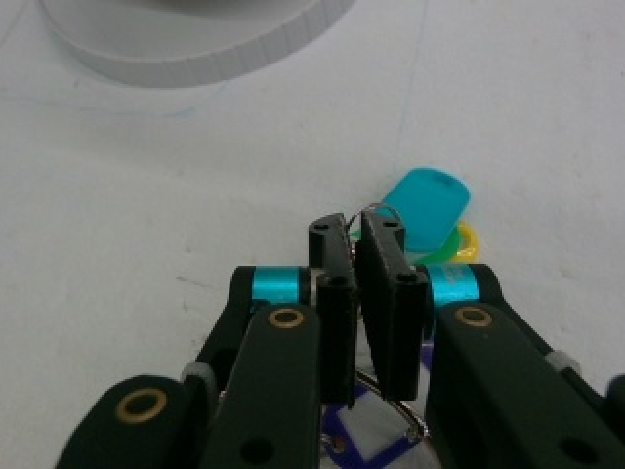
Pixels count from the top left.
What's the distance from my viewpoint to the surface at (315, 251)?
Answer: Its depth is about 10.7 centimeters.
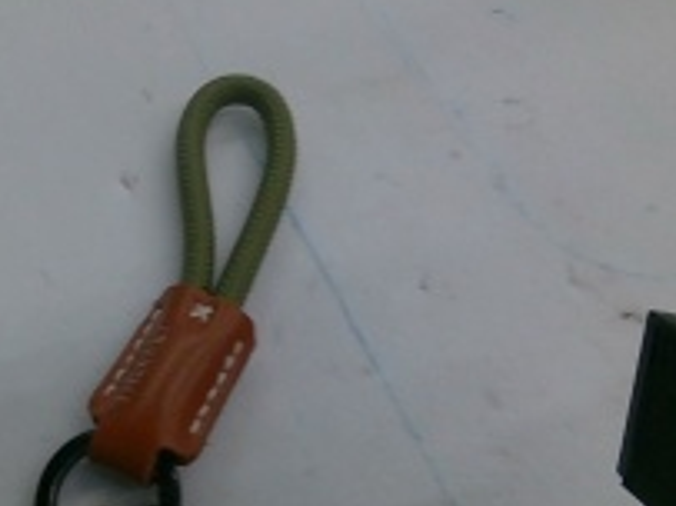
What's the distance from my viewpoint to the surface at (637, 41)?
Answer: Its depth is about 23.0 centimeters.
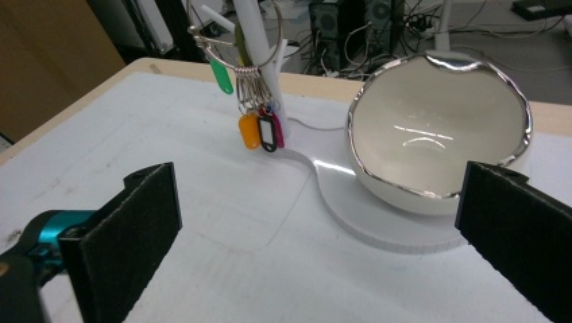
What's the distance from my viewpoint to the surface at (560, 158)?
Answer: Its depth is about 28.0 centimeters.
